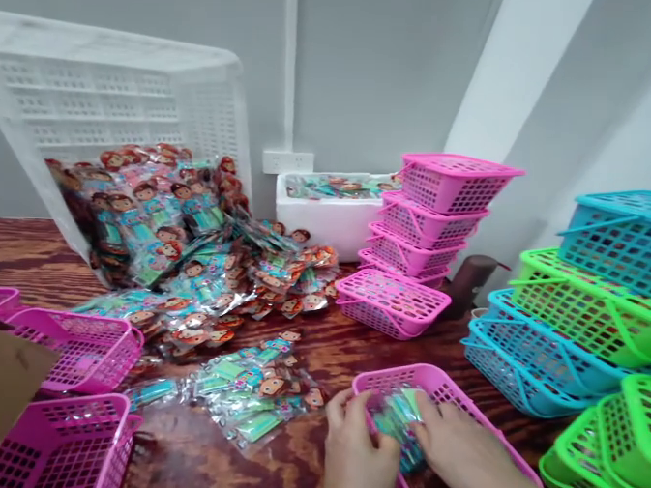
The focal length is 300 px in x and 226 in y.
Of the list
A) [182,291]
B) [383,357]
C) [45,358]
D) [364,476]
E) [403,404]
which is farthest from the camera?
[182,291]

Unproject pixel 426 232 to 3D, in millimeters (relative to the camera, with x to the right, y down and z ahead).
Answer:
(198, -26, 622)

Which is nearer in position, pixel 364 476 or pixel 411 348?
pixel 364 476

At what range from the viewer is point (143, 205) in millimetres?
672

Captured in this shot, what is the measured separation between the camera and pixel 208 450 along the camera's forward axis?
1.106 ft

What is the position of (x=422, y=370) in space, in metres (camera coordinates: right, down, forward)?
(0.144, 0.249, 0.423)

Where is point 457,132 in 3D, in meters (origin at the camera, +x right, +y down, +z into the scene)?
(0.418, -0.461, 1.086)

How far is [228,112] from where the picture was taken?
2.437 ft

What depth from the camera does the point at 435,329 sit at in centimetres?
64.2

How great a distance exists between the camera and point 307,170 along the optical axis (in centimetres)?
111.0

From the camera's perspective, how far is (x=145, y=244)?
63.7 cm

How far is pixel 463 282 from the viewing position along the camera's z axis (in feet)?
2.02

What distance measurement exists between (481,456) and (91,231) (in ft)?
2.51

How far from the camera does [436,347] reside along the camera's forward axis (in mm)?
594

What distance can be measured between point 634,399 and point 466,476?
0.644 ft

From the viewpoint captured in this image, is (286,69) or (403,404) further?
(286,69)

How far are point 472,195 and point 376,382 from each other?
44.9cm

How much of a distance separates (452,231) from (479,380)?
372 mm

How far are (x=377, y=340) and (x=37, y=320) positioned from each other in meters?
0.61

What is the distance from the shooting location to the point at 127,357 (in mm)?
422

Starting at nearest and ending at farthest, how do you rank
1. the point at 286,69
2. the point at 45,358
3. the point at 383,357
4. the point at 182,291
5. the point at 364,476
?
1. the point at 364,476
2. the point at 45,358
3. the point at 383,357
4. the point at 182,291
5. the point at 286,69

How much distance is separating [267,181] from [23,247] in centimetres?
84.1

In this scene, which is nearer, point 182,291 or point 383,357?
point 383,357
